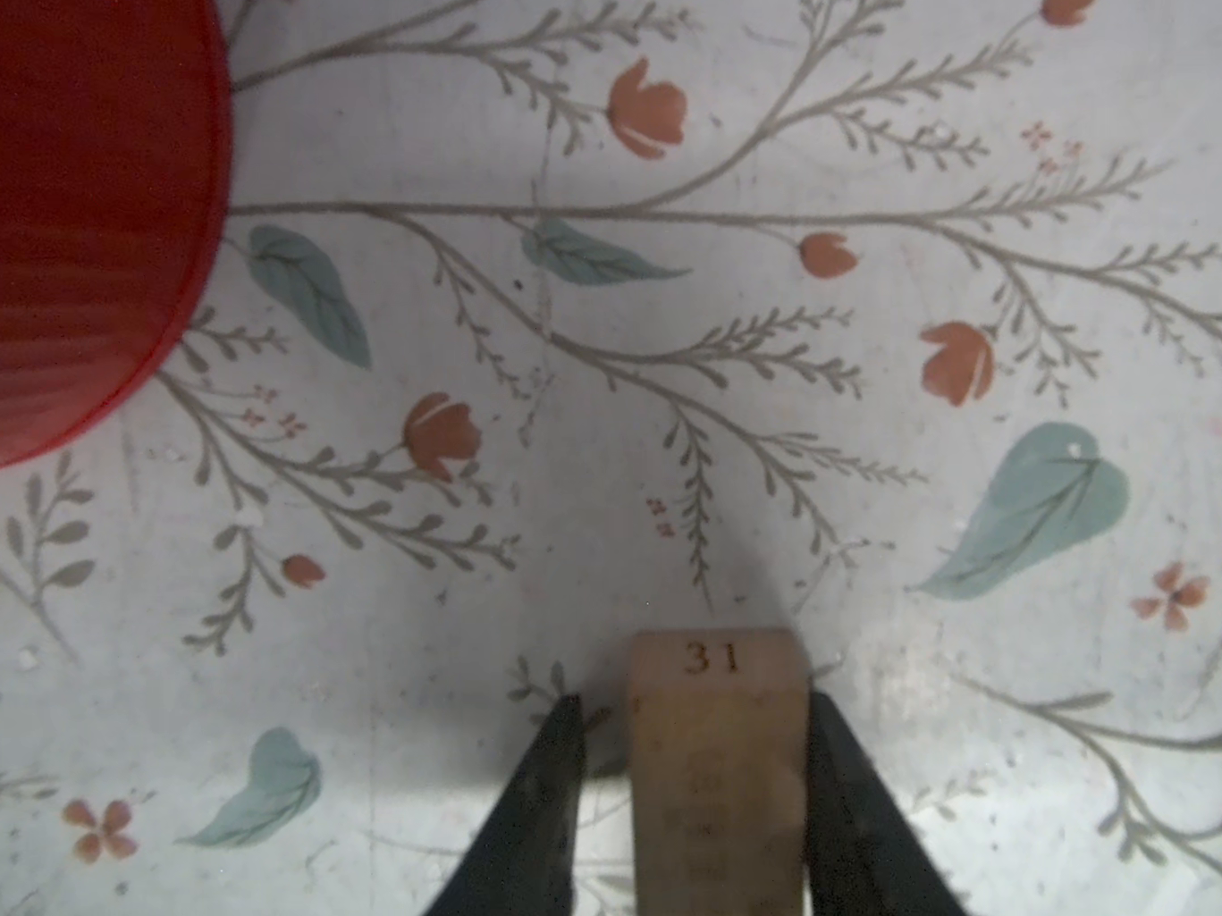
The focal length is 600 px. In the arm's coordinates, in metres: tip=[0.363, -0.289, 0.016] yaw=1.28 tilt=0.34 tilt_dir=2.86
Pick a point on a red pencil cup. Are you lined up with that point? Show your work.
Red pencil cup: pixel (31, 90)
Going straight down, the gripper lands at: (686, 736)
Error right in the picture ≈ -0.068 m
Error up in the picture ≈ 0.084 m
Picture right, in the arm's axes = (cos(yaw), sin(yaw)) = (cos(1.28), sin(1.28)) = (0.287, 0.958)
Picture up, in the arm's axes = (-sin(yaw), cos(yaw)) = (-0.958, 0.287)
Move = error right × picture right + error up × picture up = -0.068 × (0.287, 0.958) + 0.084 × (-0.958, 0.287) = (-0.100, -0.041) m
New position = tip + move = (0.363, -0.289) + (-0.100, -0.041) = (0.263, -0.330) m
Length of the move = √((-0.100)² + (-0.041)²) = 0.108 m
Lined up (within 0.02 m)? 0.108 ≥ 0.02, so no
